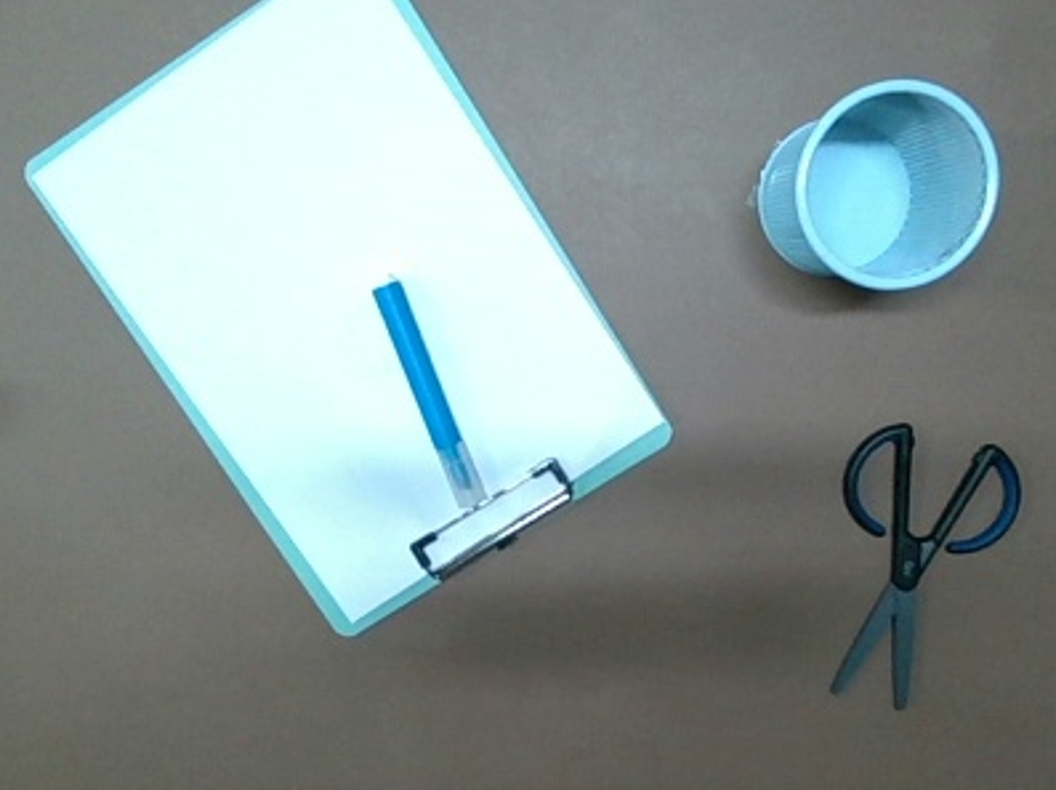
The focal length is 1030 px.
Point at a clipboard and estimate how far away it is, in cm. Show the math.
Location: (309, 163)
Endpoints: (184, 408), (520, 184)
Span in the image = √((520 − 184)² + (408 − 184)²) = 404 px
True span ≈ 22.2 cm
Depth = focal length × true span ÷ span in the image = 1030 × 22.2 ÷ 404 = 56.6 cm
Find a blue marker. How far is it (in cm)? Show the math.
Location: (392, 299)
Endpoints: (385, 286), (474, 505)
Span in the image = √((474 − 385)² + (505 − 286)²) = 236 px
True span ≈ 12.9 cm
Depth = focal length × true span ÷ span in the image = 1030 × 12.9 ÷ 236 = 56.3 cm
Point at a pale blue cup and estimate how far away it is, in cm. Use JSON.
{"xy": [876, 198], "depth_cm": 54.4}
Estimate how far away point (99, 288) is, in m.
0.560
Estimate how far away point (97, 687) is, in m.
0.598
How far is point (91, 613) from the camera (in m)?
0.590
